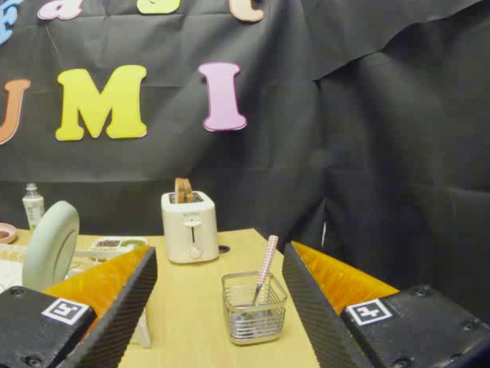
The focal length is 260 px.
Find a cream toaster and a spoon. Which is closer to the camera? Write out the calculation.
Cream toaster: pixel (189, 226), depth ≈ 54.3 cm
Spoon: pixel (265, 270), depth ≈ 32.0 cm
Compare the depths: 32.0 < 54.3
Closer to the camera: spoon
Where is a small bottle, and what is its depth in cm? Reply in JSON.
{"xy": [33, 205], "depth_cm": 52.9}
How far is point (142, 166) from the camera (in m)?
0.879
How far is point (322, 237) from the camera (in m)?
1.045
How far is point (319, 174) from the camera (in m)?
1.051
